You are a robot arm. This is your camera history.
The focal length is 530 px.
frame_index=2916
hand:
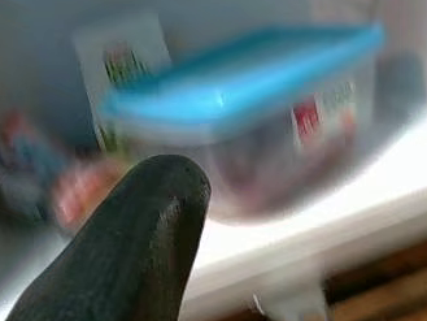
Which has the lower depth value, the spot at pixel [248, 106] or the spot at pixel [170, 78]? The spot at pixel [248, 106] is nearer.
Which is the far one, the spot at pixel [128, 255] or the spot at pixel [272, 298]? The spot at pixel [272, 298], I'd say.
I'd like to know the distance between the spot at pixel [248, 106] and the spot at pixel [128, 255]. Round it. 0.22 metres
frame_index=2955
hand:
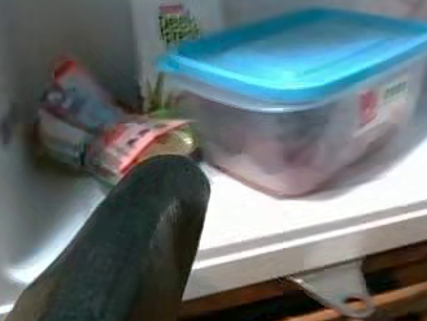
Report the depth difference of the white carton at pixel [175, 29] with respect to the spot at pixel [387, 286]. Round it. 0.07 metres.
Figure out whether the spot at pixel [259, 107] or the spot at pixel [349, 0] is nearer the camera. the spot at pixel [259, 107]
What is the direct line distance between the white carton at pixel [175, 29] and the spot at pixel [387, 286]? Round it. Around 0.23 metres, point to point.
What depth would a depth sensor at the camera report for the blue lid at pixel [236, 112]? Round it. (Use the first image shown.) 0.28 metres, roughly.
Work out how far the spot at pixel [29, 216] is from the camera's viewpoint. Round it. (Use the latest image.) Depth: 0.32 metres.
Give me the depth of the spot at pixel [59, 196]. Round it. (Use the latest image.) Depth: 0.34 metres.
